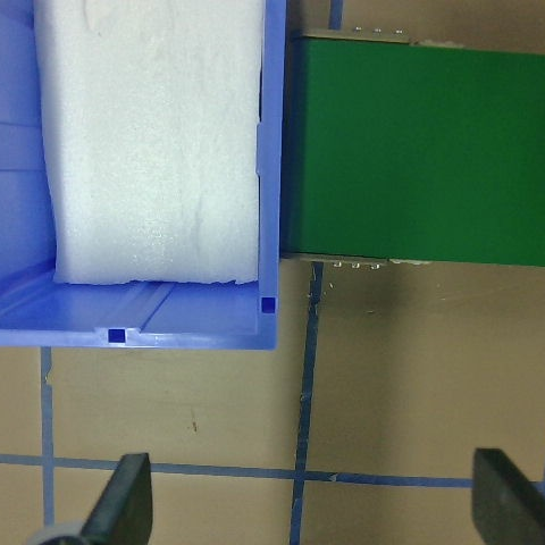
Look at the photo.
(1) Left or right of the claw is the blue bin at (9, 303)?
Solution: left
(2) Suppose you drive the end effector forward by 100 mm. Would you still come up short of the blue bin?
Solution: yes
